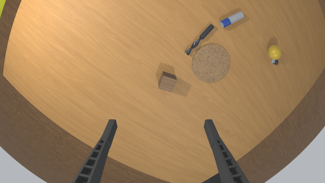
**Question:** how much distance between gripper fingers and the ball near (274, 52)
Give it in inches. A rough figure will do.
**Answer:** 15 inches.

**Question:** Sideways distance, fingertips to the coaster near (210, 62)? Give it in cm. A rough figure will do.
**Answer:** Right 13 centimetres.

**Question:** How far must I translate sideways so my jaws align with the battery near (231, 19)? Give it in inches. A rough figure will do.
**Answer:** Right 7 inches.

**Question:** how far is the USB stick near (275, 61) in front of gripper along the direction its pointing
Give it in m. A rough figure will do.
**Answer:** 0.22 metres.

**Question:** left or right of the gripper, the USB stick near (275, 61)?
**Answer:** Right.

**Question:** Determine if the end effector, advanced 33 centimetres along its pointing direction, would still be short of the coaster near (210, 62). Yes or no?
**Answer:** No.

